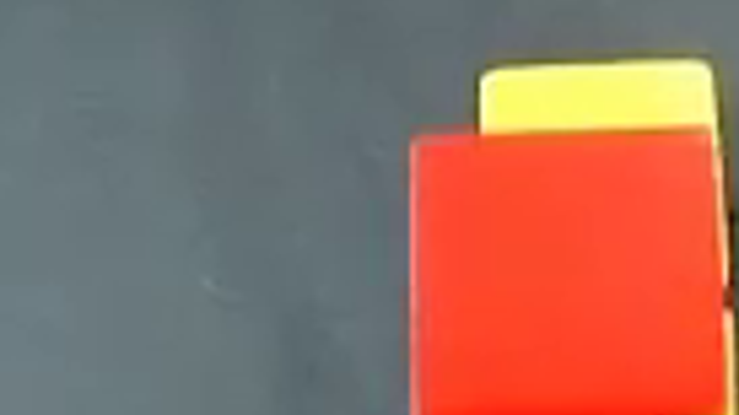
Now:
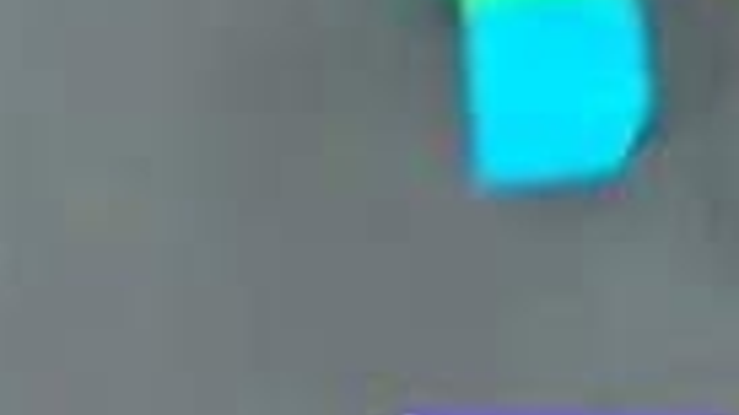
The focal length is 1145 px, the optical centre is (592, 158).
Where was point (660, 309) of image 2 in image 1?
out of view
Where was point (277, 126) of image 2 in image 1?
out of view
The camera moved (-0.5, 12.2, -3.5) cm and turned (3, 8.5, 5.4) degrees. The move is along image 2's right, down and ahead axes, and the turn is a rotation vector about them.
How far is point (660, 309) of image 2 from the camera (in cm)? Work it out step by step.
Same point in image 1: out of view, so can't triangulate
Depth ≈ 22.7 cm
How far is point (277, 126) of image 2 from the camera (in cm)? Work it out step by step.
Same point in image 1: out of view, so can't triangulate
Depth ≈ 23.0 cm
